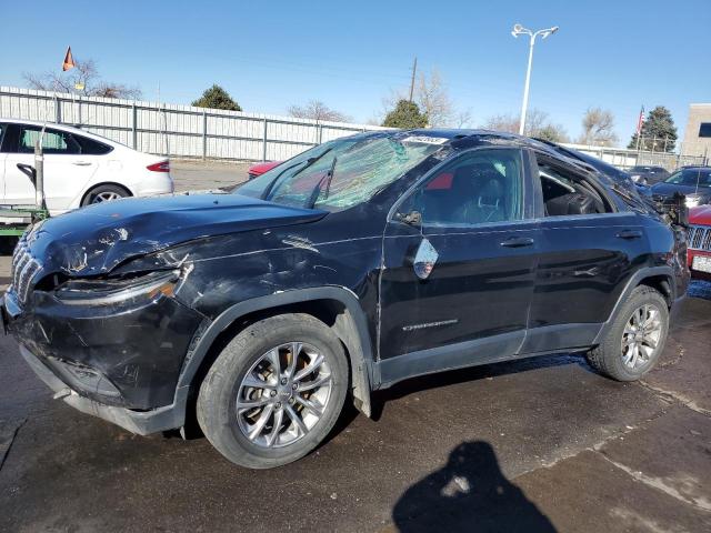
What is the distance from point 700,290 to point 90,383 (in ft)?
27.2

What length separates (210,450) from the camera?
3199mm

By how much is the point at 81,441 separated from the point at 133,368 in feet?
3.20

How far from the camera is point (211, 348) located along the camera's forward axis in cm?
279

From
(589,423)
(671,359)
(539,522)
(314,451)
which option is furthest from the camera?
(671,359)

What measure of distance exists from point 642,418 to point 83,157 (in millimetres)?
7422

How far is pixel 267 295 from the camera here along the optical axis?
2754 mm

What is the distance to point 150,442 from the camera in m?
3.23

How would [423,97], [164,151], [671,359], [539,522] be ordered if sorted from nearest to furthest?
[539,522] < [671,359] < [164,151] < [423,97]

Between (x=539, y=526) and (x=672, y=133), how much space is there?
297 ft

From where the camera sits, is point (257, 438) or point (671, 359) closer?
point (257, 438)

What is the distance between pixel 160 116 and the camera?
87.0 ft

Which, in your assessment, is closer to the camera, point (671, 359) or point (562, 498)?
point (562, 498)

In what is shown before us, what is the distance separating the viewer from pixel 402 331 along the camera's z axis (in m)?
3.22

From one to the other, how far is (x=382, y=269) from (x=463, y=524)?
1.30 metres

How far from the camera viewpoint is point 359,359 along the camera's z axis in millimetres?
3121

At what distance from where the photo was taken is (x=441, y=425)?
3645mm

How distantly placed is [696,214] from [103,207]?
6.88 metres

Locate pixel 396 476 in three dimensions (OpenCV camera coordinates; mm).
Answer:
(213, 1106, 3047)

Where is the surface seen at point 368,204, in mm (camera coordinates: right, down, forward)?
(71, -340, 3201)

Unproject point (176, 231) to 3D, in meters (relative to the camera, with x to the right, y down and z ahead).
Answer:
(-0.84, -0.16, 2.72)

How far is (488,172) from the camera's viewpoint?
377 cm

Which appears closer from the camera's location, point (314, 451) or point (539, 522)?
point (539, 522)
